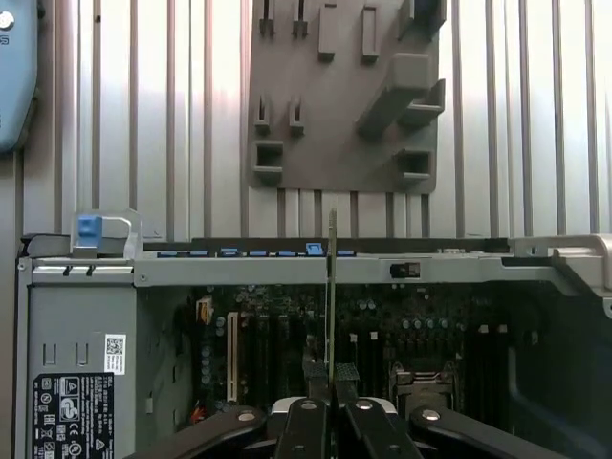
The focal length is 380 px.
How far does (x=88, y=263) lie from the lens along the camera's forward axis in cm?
23.7

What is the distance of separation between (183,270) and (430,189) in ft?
0.947

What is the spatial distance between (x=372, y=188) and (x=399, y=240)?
63 millimetres

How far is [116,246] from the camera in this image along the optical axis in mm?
265

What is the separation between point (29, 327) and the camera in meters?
0.235

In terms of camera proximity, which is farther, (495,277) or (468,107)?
(468,107)

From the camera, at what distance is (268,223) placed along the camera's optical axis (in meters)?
0.410

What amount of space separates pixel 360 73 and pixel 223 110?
15.4cm

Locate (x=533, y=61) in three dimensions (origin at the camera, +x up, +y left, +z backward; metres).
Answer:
(0.199, -0.263, -0.430)

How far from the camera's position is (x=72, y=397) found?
0.236 meters

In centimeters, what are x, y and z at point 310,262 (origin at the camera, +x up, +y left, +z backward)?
(-1.7, -0.4, -24.1)

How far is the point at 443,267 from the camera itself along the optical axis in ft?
0.806

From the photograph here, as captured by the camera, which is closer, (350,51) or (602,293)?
(602,293)

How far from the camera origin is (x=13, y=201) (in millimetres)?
395

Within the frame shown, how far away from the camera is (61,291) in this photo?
9.32 inches

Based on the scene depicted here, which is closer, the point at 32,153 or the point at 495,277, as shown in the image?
the point at 495,277

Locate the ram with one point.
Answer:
(331, 287)
